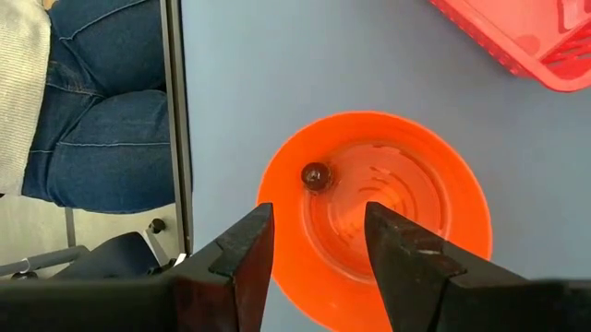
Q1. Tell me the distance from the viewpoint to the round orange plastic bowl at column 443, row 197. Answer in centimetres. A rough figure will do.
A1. 17 cm

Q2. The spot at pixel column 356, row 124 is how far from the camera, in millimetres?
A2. 159 mm

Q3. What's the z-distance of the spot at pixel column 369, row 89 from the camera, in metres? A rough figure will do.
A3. 0.19 m

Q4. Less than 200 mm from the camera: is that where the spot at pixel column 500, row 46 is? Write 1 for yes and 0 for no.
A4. 1

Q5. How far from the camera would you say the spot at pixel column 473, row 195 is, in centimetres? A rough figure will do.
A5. 13 cm

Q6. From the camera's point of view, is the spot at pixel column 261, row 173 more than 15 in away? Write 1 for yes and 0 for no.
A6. 0

